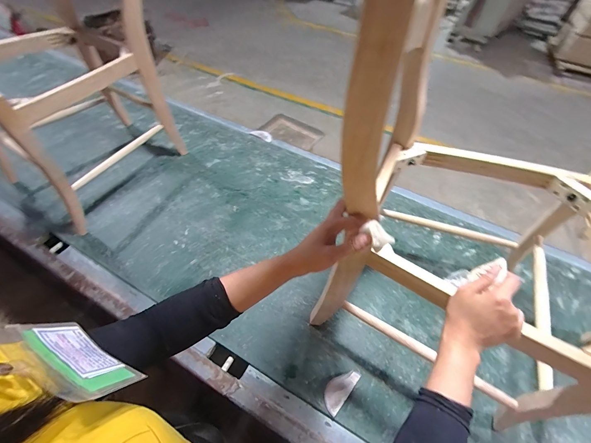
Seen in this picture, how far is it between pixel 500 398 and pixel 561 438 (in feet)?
0.949

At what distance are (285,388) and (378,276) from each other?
43.0 cm

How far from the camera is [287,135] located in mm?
1843

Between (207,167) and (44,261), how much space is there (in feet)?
2.095

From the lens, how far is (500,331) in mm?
379

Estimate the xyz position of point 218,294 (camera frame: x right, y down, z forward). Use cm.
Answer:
(-11.0, 10.5, 40.0)

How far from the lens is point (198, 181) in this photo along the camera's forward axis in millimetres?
1135

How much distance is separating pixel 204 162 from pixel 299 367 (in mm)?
882

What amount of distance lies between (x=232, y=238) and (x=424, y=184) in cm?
171.8

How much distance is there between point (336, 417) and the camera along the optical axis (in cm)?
66.1

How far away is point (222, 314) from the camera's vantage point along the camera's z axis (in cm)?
41.1

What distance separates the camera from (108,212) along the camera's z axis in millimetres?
1036

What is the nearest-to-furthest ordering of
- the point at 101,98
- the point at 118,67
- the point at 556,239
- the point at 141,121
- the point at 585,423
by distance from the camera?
the point at 585,423 < the point at 118,67 < the point at 101,98 < the point at 141,121 < the point at 556,239

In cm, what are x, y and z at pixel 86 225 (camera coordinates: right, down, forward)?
(-74.5, 1.3, 99.9)

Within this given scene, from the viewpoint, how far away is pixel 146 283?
2.822 feet

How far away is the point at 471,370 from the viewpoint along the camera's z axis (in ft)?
1.215

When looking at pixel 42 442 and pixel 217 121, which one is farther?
pixel 217 121

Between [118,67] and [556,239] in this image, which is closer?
[118,67]

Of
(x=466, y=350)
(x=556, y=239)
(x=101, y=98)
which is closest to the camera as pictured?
(x=466, y=350)

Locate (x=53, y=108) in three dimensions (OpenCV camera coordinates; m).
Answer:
(-0.683, -0.320, 0.791)

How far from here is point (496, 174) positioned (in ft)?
2.231

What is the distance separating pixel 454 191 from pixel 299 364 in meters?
1.866

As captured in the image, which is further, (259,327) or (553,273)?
(553,273)
